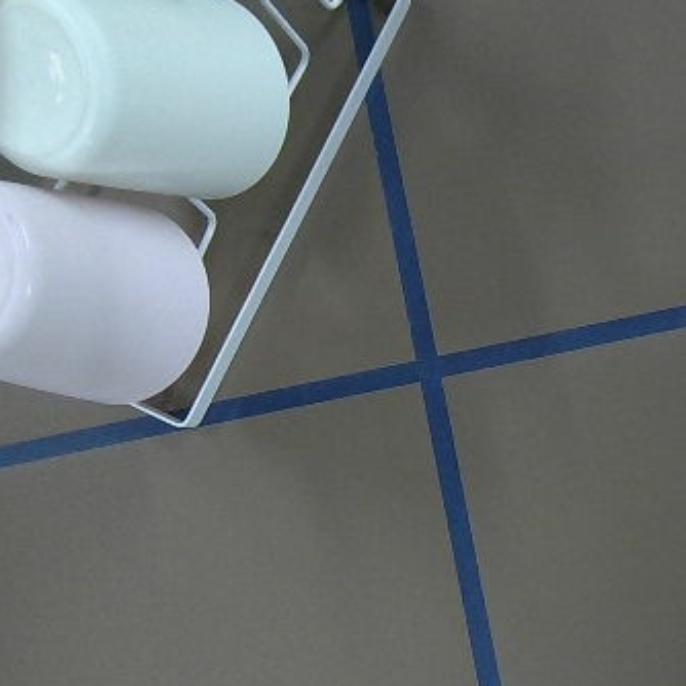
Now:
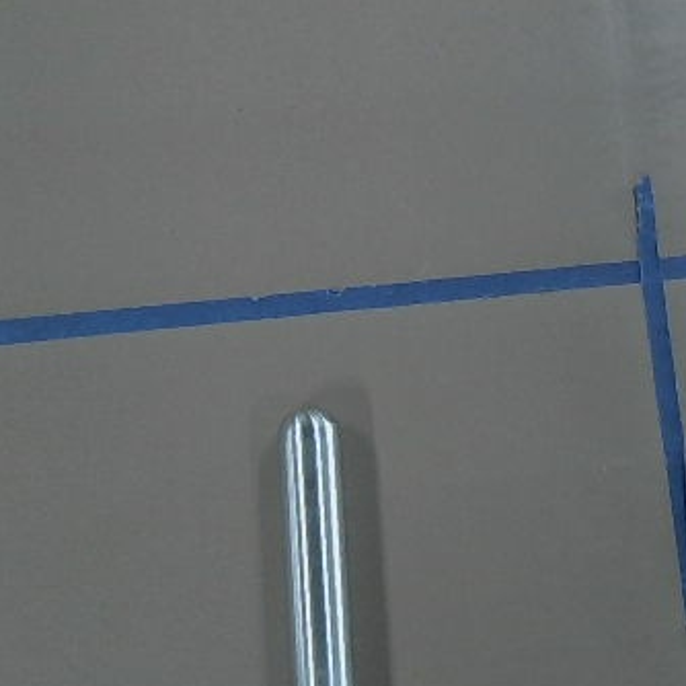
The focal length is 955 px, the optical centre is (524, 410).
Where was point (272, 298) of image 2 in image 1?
out of view
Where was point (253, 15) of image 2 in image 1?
out of view
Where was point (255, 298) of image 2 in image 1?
out of view
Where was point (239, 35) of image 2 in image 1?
out of view
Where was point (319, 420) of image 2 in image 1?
out of view
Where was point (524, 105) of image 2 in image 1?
out of view
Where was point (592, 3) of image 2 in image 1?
out of view
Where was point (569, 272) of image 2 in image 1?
out of view
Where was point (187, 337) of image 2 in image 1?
out of view
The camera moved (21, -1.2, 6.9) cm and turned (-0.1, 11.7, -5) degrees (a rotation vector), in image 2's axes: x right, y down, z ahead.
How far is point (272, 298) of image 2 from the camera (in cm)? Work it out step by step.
Match in image 1: out of view, so can't triangulate
Estimated depth ≈ 39.0 cm
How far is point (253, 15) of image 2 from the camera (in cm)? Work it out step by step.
Match in image 1: out of view, so can't triangulate
Estimated depth ≈ 39.6 cm
